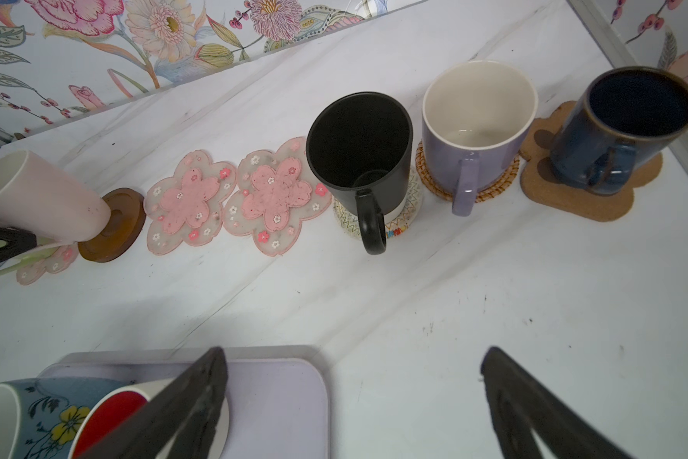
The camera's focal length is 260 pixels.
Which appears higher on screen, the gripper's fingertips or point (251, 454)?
The gripper's fingertips are higher in the image.
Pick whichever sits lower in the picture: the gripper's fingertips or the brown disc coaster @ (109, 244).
In the picture, the gripper's fingertips appear lower than the brown disc coaster @ (109, 244).
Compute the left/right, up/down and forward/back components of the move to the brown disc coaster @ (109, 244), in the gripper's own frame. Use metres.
The hand-frame displacement from the fingertips to the brown disc coaster @ (109, 244) is 0.343 metres to the left, 0.119 metres down and 0.256 metres forward.
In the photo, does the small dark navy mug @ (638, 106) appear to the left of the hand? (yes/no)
No.
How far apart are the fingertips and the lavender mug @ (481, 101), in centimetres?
About 25.5 centimetres.
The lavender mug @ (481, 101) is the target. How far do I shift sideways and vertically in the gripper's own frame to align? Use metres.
The alignment correction needed for the lavender mug @ (481, 101) in the end effector's frame is 0.130 metres to the right and 0.065 metres up.
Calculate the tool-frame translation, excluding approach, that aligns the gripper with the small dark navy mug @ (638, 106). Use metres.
Go 0.232 metres to the right and 0.066 metres up.
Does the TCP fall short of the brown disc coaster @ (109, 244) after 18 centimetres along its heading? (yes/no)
Yes.
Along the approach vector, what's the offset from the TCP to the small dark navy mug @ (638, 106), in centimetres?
Still 15.6 centimetres.
